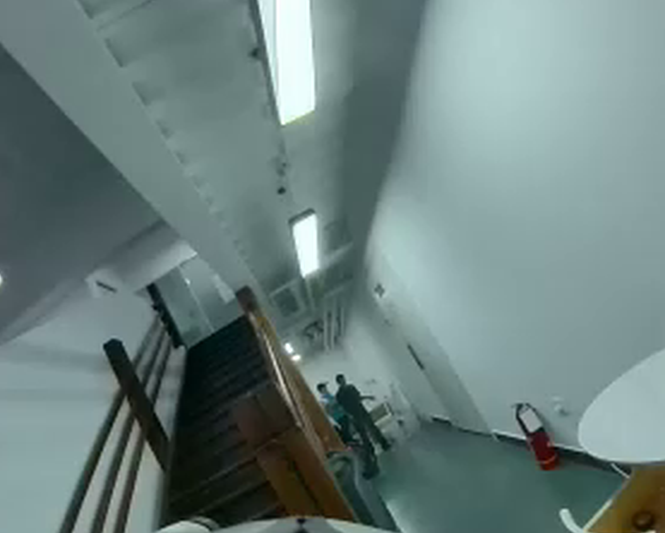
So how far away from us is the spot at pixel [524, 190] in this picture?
142.0 cm

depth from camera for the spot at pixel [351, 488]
212.6 cm

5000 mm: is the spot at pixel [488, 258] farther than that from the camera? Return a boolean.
False

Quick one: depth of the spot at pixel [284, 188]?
283.1 cm

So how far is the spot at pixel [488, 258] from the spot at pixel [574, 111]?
99.6 cm

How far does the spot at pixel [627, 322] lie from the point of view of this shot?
115.9 cm

